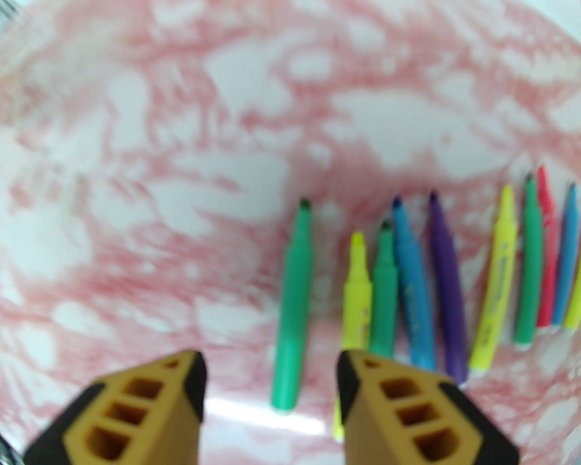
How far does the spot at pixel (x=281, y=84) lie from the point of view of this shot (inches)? In camera coordinates, the spot at pixel (x=281, y=84) has a depth of 7.3in.
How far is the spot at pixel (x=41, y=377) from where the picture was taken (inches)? Measured from the camera, the spot at pixel (x=41, y=377) is 6.8in away.
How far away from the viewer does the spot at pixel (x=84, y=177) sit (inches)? The camera sees the spot at pixel (x=84, y=177) at a depth of 7.6in.
